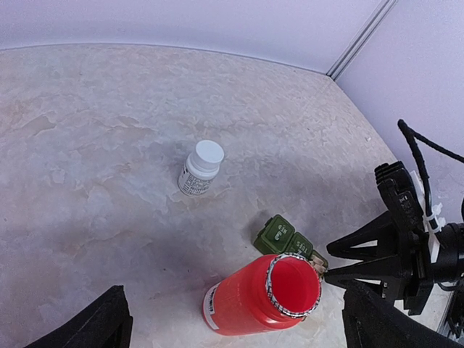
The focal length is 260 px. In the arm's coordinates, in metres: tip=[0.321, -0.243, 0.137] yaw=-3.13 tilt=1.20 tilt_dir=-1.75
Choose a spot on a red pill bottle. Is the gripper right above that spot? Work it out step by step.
Red pill bottle: pixel (270, 295)
Where the gripper would land: (170, 327)
Offset right in the picture: about 0.034 m
Offset up in the picture: about 0.011 m
Picture right, in the arm's axes = (cos(yaw), sin(yaw)) = (cos(-3.13), sin(-3.13)) = (-1.000, -0.012)
Picture up, in the arm's axes = (-sin(yaw), cos(yaw)) = (0.012, -1.000)
Move = offset right * picture right + offset up * picture up = 0.034 * (-1.000, -0.012) + 0.011 * (0.012, -1.000) = (-0.034, -0.011) m
New position = tip + move = (0.321, -0.243) + (-0.034, -0.011) = (0.287, -0.254) m
Distance to move = sqrt((-0.034)^2 + (-0.011)^2) = 0.036 m
Lined up (within 0.02 m)? 0.036 >= 0.02, so no
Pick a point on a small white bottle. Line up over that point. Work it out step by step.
Small white bottle: pixel (201, 164)
Where the gripper would land: (170, 327)
Offset right in the picture: about 0.004 m
Offset up in the picture: about 0.137 m
Picture right, in the arm's axes = (cos(yaw), sin(yaw)) = (cos(-3.13), sin(-3.13)) = (-1.000, -0.012)
Picture up, in the arm's axes = (-sin(yaw), cos(yaw)) = (0.012, -1.000)
Move = offset right * picture right + offset up * picture up = 0.004 * (-1.000, -0.012) + 0.137 * (0.012, -1.000) = (-0.002, -0.137) m
New position = tip + move = (0.321, -0.243) + (-0.002, -0.137) = (0.319, -0.380) m
Distance to move = sqrt((-0.002)^2 + (-0.137)^2) = 0.137 m
Lined up before the move (within 0.02 m)? 0.137 >= 0.02, so no
